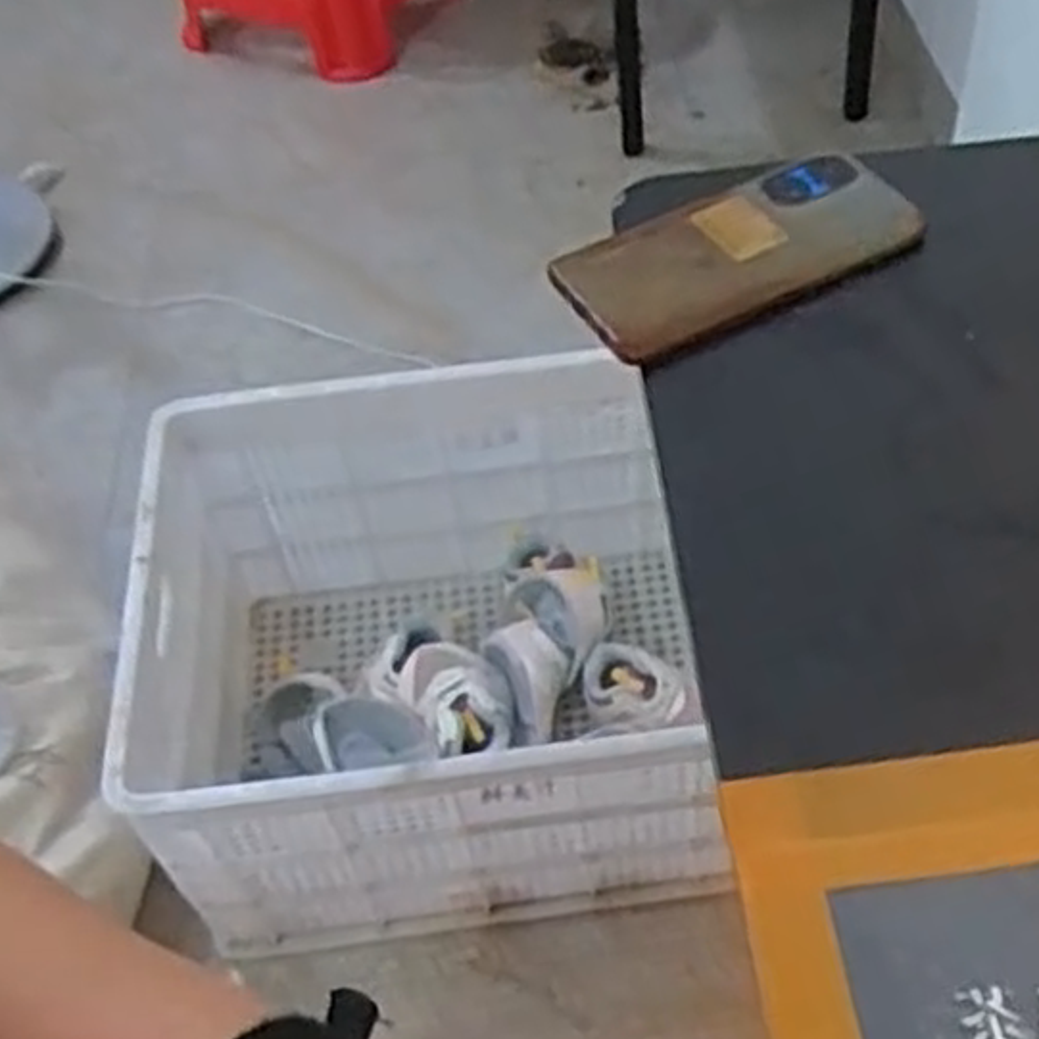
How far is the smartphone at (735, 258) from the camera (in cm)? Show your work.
Edges: (584, 321), (892, 186)
Actual size across the view ≈ 15.4 cm
Size in pixels = √((892 − 584)² + (321 − 186)²) = 336 px
Focal length ≈ 1300 px
Depth = focal length × actual size ÷ size in pixels = 1300 × 15.4 ÷ 336 = 59.6 cm
